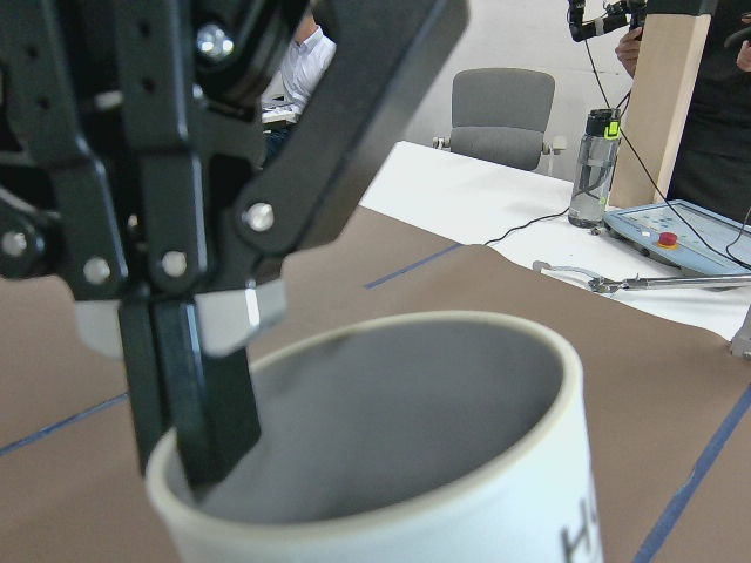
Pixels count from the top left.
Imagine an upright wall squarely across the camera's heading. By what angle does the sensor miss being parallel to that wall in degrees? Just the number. 28
